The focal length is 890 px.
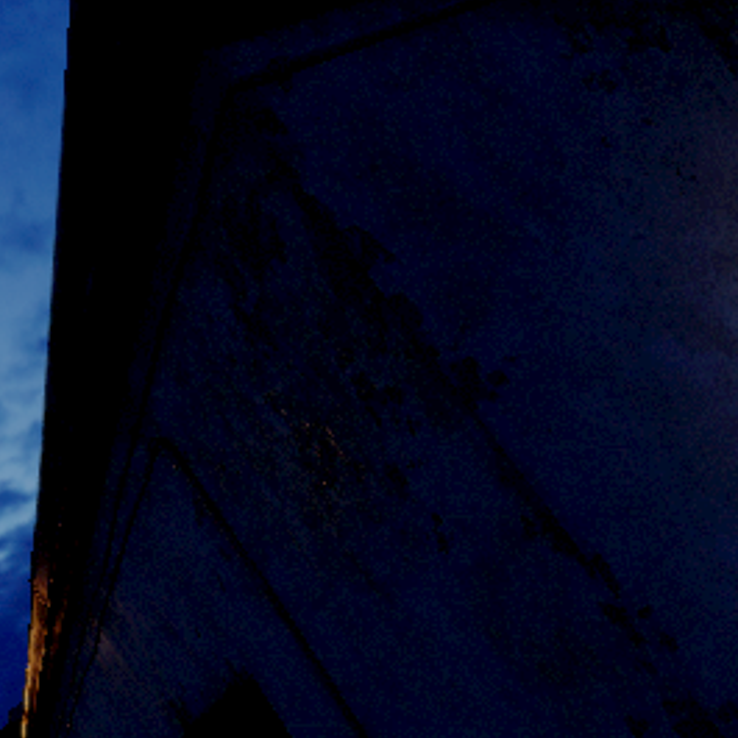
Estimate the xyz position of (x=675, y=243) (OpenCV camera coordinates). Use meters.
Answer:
(0.49, -0.18, 1.72)

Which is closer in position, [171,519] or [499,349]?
[499,349]

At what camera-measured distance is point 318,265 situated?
1539 mm

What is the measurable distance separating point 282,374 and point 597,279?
0.55 metres

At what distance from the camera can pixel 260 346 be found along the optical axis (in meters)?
1.76

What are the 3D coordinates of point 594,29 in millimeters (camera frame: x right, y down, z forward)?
(385, -597, 1966)

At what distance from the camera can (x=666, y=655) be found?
4.16 ft

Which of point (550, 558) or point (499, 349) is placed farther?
point (499, 349)

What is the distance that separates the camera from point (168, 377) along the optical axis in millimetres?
2129

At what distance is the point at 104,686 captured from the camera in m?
4.00

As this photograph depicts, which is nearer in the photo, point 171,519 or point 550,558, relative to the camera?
point 550,558

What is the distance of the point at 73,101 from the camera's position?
1.80 metres

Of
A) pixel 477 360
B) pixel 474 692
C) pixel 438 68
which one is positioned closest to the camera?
pixel 477 360

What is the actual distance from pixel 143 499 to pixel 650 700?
1.66 metres

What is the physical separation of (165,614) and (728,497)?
1.91m

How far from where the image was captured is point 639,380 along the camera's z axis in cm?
152

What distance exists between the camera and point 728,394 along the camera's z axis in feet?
5.16

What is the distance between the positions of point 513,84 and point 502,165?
20 cm

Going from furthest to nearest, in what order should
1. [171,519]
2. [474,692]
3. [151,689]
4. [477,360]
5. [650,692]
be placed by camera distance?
1. [151,689]
2. [171,519]
3. [474,692]
4. [477,360]
5. [650,692]

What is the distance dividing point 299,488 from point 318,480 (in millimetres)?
86

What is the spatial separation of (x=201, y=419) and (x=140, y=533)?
0.82 metres

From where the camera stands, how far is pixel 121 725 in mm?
4056

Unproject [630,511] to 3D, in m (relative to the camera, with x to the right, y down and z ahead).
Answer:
(0.37, 0.22, 1.38)
